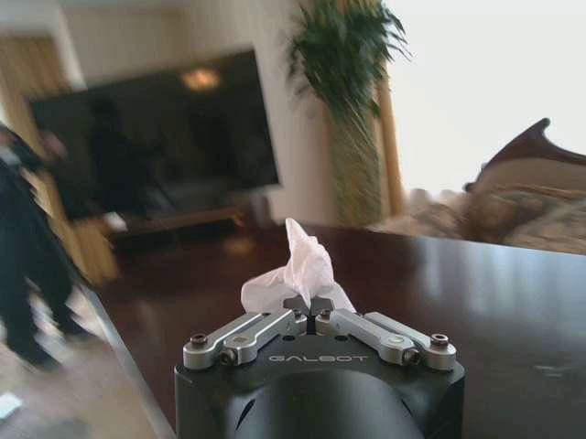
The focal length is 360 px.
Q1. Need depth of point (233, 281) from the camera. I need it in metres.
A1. About 0.559 m.

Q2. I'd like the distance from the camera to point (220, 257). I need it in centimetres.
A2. About 70.8 cm.

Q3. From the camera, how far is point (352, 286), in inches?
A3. About 17.6 in.

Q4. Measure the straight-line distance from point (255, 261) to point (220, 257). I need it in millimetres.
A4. About 107 mm.

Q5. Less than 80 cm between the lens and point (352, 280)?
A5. Yes.

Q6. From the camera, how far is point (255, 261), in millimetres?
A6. About 634 mm.

